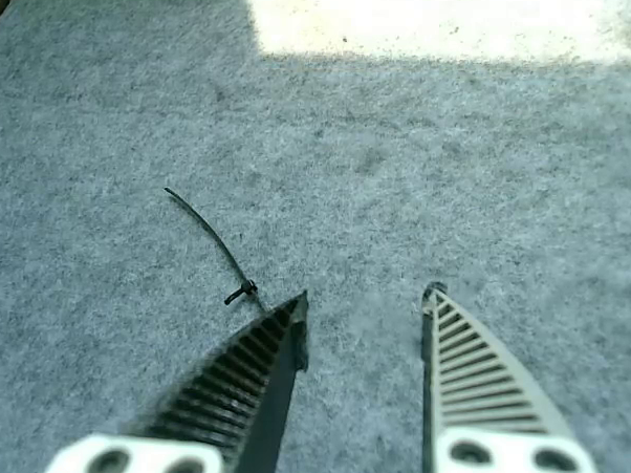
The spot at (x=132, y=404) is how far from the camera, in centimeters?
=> Approximately 19.4cm.
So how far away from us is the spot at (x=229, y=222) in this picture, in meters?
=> Approximately 0.215m.
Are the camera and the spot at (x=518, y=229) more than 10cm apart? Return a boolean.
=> True
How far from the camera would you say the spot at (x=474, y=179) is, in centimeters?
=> Approximately 17.9cm.
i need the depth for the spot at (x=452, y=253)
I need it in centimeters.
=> Approximately 17.0cm.
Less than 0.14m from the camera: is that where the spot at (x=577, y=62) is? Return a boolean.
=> False
